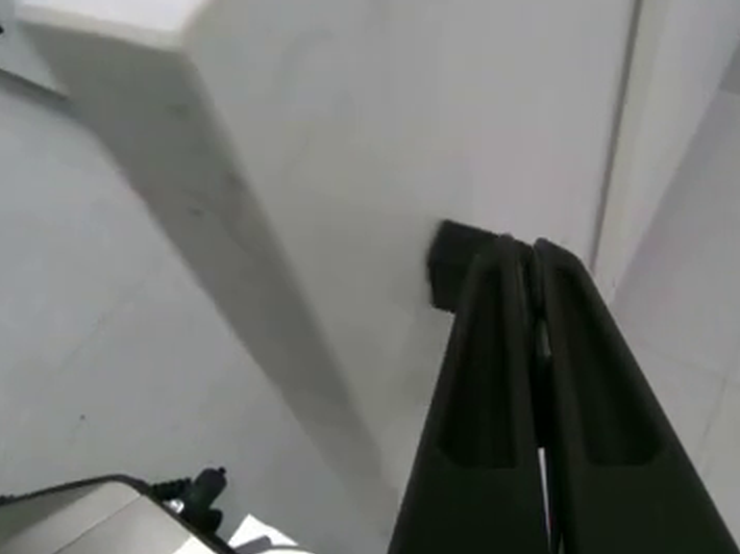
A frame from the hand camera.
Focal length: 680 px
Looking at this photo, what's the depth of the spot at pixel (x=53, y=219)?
45.1 in
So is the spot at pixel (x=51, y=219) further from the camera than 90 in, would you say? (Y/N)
N
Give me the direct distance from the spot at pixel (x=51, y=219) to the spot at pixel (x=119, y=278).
7.1 in
